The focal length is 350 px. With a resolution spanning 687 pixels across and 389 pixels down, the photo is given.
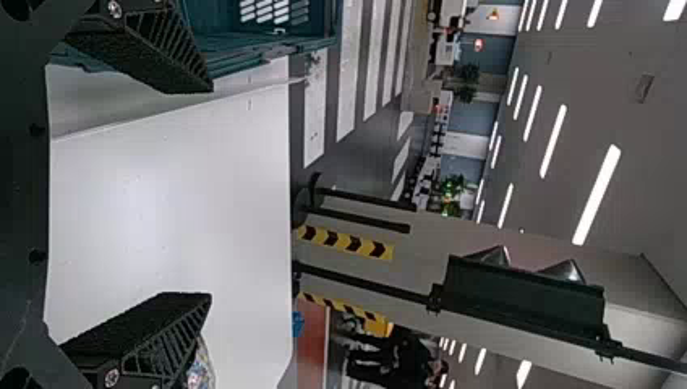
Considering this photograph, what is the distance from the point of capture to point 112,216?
37.7 centimetres

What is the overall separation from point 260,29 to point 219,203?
10.52 inches

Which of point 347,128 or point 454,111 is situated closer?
point 347,128

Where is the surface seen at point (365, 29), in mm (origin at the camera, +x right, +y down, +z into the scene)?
(221, -1663, 3570)

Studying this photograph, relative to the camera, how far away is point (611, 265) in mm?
2633

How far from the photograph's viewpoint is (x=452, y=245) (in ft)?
9.169

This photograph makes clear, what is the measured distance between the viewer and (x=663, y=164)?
9.093 ft

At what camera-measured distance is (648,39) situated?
3402 millimetres

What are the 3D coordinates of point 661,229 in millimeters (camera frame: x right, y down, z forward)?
(2399, 276, 2626)

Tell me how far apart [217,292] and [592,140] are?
4958mm

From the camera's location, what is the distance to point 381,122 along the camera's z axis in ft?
17.118

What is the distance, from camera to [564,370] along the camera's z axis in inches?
98.86

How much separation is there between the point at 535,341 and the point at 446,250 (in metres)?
0.884

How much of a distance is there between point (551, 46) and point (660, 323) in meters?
6.833

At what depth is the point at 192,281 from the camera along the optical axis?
0.527 metres

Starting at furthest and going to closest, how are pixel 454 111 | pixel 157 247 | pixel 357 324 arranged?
pixel 454 111 > pixel 357 324 > pixel 157 247

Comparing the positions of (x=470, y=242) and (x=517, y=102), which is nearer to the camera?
(x=470, y=242)

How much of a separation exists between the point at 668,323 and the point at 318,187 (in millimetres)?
2599

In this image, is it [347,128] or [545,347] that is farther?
[347,128]

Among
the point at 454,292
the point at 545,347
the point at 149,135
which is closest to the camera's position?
the point at 149,135

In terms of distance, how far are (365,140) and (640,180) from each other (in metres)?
2.803

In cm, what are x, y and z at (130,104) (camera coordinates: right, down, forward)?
(-22.5, -9.3, 36.8)

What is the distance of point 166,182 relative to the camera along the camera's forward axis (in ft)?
1.448
